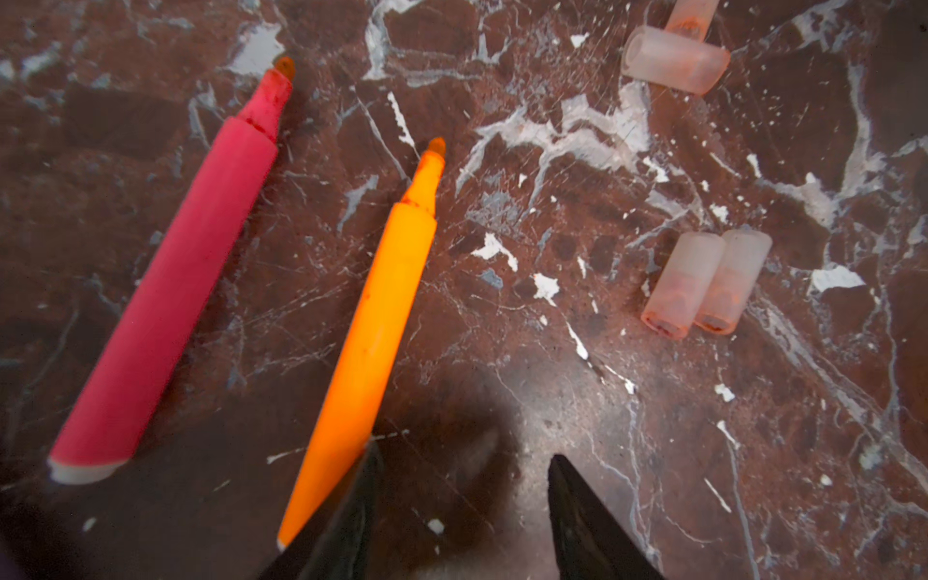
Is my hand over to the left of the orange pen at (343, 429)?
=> no
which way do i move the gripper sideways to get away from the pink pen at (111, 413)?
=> right
